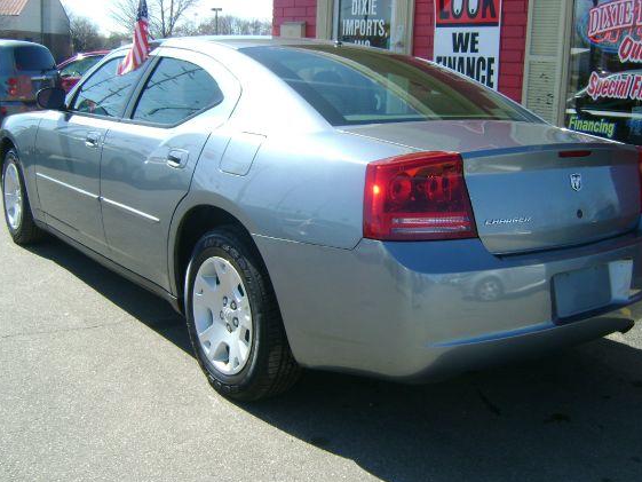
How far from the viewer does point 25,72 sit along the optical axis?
570 inches

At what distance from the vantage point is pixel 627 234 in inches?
132

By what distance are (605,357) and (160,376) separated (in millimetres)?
2331

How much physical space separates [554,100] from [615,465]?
4861mm

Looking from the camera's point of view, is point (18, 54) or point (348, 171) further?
point (18, 54)

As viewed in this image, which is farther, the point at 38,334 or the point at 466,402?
the point at 38,334

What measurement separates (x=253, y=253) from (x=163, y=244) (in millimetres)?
751

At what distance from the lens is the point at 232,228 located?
345 centimetres

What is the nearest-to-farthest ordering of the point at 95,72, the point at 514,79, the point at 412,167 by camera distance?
the point at 412,167 → the point at 95,72 → the point at 514,79

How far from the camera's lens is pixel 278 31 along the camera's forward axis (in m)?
10.6

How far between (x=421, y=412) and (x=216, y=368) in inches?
37.2

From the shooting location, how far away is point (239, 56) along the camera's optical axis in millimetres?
3809

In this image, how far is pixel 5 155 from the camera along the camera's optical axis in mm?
6314

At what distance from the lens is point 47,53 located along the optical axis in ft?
49.5

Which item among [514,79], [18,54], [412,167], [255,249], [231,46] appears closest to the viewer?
[412,167]

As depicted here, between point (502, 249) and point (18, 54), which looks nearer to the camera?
point (502, 249)

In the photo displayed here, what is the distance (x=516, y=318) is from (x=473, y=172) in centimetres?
55

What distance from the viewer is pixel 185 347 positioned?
168 inches

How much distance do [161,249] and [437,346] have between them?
5.53ft

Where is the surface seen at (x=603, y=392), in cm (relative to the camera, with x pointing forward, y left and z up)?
(378, -135, -72)

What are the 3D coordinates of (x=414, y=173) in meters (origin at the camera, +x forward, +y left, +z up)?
(2.80, -0.33, 0.24)

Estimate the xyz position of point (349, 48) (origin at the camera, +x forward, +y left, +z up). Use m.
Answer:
(4.35, -0.16, 1.06)

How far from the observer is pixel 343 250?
284 cm
